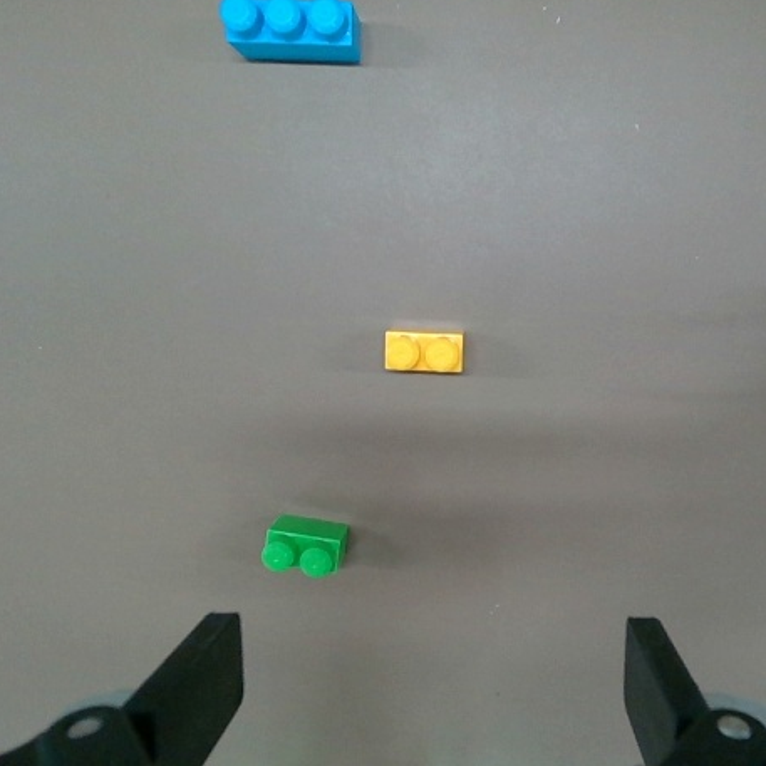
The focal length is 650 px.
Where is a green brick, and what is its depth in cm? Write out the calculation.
Position in the image: (302, 543)
Edge pixels: (266, 539), (343, 553)
Size in pixels = sqrt((343 - 266)^2 + (553 - 539)^2) = 78 px
Actual size ≈ 6.5 cm
Depth = focal length * actual size / size in pixels = 650 * 6.5 / 78 = 54.2 cm
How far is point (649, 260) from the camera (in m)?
0.541
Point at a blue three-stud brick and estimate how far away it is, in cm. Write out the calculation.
Position in the image: (280, 25)
Edge pixels: (224, 25), (360, 30)
Size in pixels = sqrt((360 - 224)^2 + (30 - 25)^2) = 136 px
Actual size ≈ 9.4 cm
Depth = focal length * actual size / size in pixels = 650 * 9.4 / 136 = 44.9 cm
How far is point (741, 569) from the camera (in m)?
0.596
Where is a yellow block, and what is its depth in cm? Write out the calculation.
Position in the image: (436, 352)
Edge pixels: (384, 350), (461, 353)
Size in pixels = sqrt((461 - 384)^2 + (353 - 350)^2) = 77 px
Actual size ≈ 6.2 cm
Depth = focal length * actual size / size in pixels = 650 * 6.2 / 77 = 52.3 cm
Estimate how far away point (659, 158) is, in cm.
52.4
